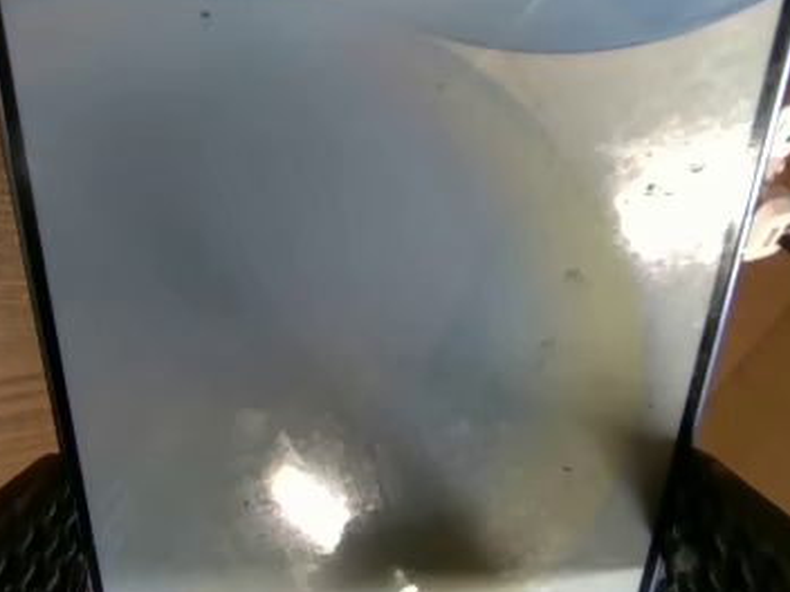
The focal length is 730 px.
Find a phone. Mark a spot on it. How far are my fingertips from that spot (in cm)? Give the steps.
Where the fingertips would meet: pixel (338, 498), depth: about 9.5 cm
Phone: pixel (391, 59), depth: about 7.0 cm
Ahead = object depth - fingertip depth = 7.0 - 9.5 = -2.5 cm
Right of the fingertips: about 0.5 cm
Down from the fingertips: about -5.1 cm
Straight-line distance = sqrt(ahead^2 + right^2 + down^2) = sqrt((-2.5)^2 + 0.5^2 + (-5.1)^2) = 5.7 cm
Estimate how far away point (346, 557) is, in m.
0.093
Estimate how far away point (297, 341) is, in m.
0.081
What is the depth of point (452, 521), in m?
0.092
